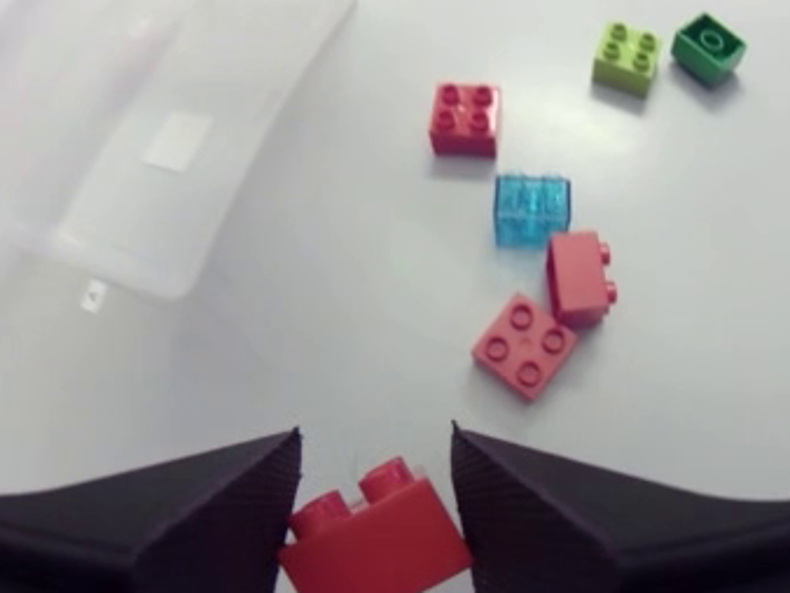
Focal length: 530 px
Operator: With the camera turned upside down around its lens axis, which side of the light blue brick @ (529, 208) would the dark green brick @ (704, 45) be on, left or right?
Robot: Left
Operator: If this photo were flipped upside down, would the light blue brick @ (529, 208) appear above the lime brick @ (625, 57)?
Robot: Yes
